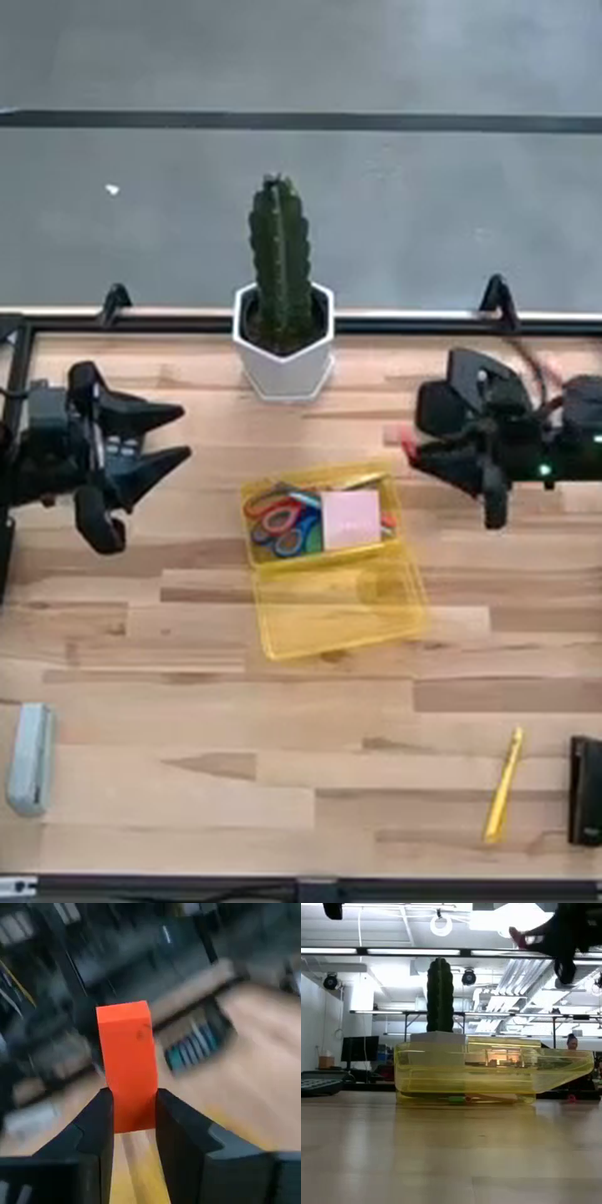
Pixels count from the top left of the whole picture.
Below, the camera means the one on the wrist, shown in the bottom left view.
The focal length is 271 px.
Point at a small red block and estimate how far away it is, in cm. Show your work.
Location: (125, 1062)
Edge pixels: (122, 1003), (138, 1131)
Apparent size = sqrt((138 - 122)^2 + (1131 - 1003)^2) = 129 px
Physical size ≈ 5.1 cm
Depth = focal length * physical size / apparent size = 271 * 5.1 / 129 = 10.7 cm
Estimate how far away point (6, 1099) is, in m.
0.75
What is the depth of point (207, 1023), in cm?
52.5
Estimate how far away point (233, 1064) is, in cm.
45.1
